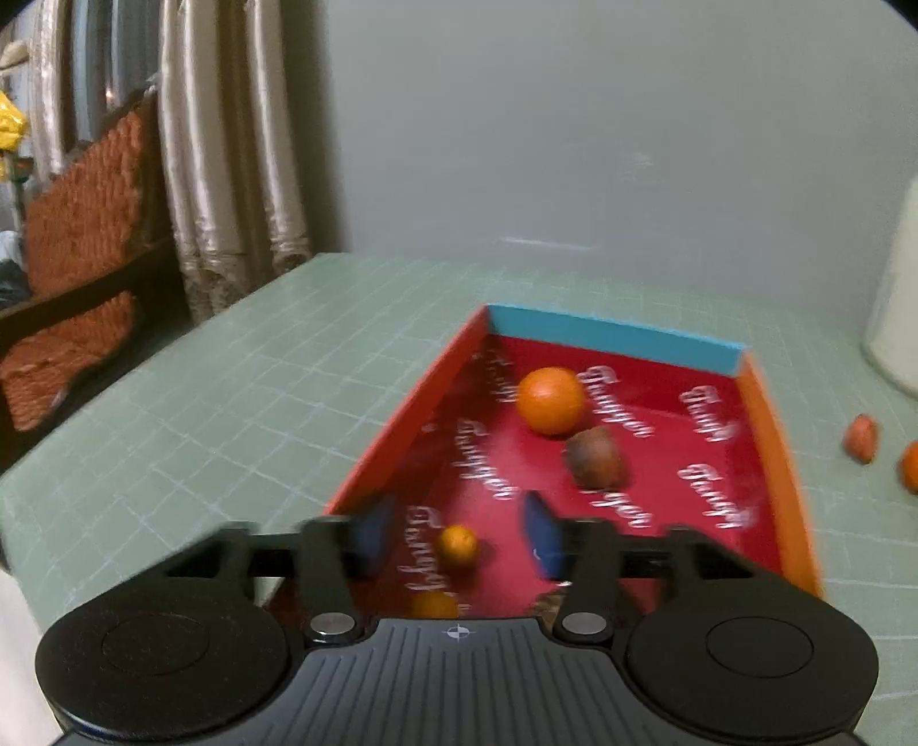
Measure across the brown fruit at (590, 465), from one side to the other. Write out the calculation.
True size ≈ 2.6 cm
Opposite edges: (572, 476), (620, 449)
Size in pixels = √((620 − 572)² + (476 − 449)²) = 55 px
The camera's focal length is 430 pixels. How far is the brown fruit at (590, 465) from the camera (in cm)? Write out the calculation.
Distance from the camera = focal length × true size ÷ size in pixels = 430 × 2.6 ÷ 55 = 20.3 cm
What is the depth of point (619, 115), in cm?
37.1
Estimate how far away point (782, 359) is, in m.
0.307
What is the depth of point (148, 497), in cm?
20.5
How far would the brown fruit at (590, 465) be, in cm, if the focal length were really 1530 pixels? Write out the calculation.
Distance from the camera = focal length × true size ÷ size in pixels = 1530 × 2.6 ÷ 55 = 72.3 cm
